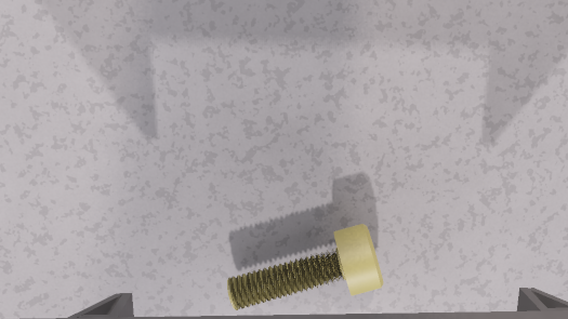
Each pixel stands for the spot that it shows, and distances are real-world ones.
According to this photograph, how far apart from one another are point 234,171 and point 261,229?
20mm

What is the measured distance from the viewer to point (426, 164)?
15.8cm

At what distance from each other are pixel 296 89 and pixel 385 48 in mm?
28

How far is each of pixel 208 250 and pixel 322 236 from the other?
0.116 ft

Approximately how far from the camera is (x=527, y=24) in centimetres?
14.9

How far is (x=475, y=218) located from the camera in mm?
162

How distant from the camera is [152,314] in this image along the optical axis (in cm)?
17.1

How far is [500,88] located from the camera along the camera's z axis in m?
0.153

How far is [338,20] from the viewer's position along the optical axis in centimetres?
15.0

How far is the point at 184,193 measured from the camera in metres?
0.162

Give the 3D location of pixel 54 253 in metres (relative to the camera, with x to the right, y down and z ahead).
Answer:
(-0.070, 0.029, 0.167)

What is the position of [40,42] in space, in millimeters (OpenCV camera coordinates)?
(-68, -33, 153)

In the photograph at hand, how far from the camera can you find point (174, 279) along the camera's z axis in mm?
168

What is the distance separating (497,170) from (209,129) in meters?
0.086

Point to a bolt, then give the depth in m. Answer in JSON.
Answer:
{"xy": [313, 271], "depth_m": 0.154}
